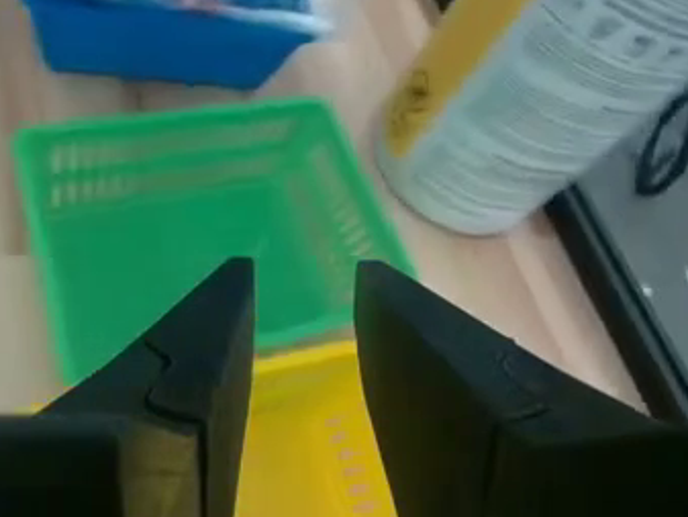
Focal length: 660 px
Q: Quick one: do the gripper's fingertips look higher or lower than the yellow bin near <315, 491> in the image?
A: higher
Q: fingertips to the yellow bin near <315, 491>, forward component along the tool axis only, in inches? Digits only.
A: 4.5
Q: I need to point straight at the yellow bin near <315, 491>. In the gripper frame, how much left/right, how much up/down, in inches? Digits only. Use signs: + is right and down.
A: 0.6, 6.6
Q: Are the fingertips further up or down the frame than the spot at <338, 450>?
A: up
